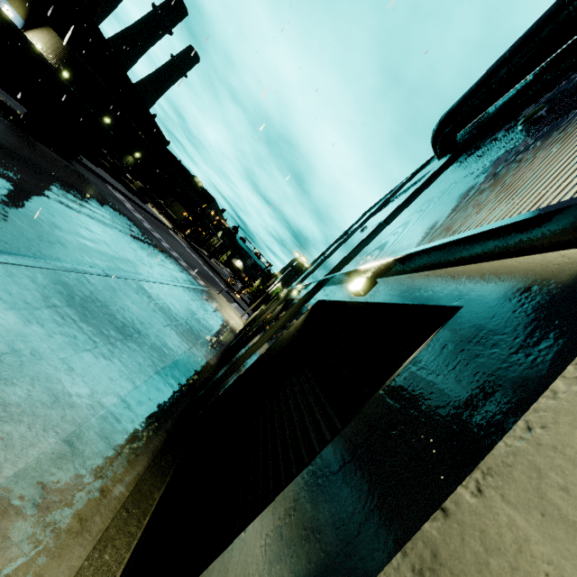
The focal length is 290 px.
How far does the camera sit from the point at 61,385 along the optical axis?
4.85 m

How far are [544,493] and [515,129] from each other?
23.3ft

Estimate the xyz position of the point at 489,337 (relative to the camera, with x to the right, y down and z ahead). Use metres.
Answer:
(1.05, 0.26, 1.51)

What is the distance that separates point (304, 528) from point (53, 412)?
15.4ft

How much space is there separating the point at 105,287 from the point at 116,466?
647 cm

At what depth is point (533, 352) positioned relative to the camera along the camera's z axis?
1235 millimetres

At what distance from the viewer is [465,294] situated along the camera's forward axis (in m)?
2.04

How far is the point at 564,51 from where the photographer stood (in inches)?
335

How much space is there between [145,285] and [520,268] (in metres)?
13.7

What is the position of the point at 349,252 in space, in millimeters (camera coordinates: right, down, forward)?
(1702, -996, 8070)

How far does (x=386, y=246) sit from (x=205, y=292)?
72.9 ft

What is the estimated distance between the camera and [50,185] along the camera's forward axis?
45.7 ft

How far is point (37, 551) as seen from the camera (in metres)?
2.96

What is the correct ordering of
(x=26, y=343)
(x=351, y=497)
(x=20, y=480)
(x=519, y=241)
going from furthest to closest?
(x=26, y=343), (x=20, y=480), (x=519, y=241), (x=351, y=497)

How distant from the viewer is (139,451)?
5.13 meters

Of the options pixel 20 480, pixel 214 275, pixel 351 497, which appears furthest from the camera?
pixel 214 275

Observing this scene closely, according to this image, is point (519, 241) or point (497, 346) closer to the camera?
point (497, 346)

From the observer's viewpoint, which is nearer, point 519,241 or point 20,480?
point 519,241

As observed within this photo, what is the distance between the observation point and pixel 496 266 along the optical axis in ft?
6.66

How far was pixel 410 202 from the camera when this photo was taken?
8.23 metres

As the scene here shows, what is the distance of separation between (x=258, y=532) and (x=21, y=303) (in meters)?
6.44

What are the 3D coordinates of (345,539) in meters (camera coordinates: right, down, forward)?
(0.24, 1.04, 1.19)

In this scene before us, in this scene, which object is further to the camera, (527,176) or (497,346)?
(527,176)
